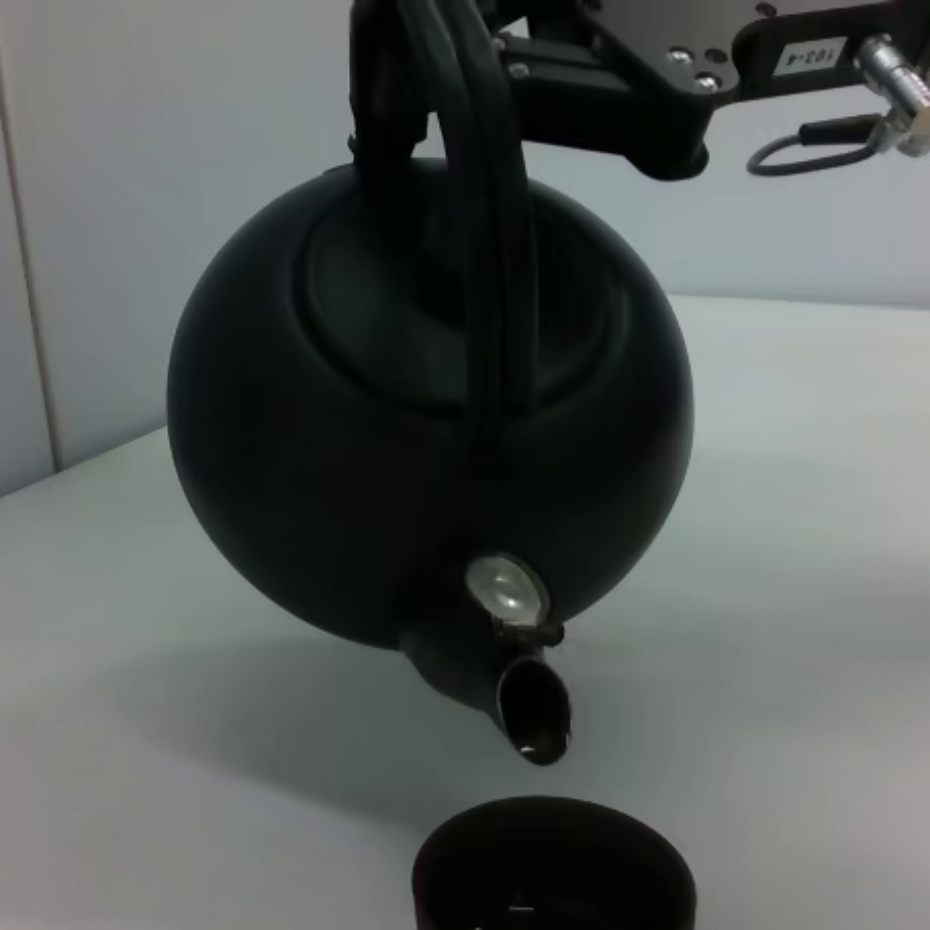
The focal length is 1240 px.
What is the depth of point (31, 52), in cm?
50.8
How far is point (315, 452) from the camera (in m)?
0.24
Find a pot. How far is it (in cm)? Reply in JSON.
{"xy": [434, 432], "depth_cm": 23.4}
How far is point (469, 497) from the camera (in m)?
0.23
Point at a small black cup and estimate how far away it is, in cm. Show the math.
Pixel: (554, 892)
Edge pixels: (413, 888), (693, 888)
Apparent size = 693 - 413 = 280 px
True size ~ 4.9 cm
Depth = focal length * true size / apparent size = 1240 * 4.9 / 280 = 21.7 cm
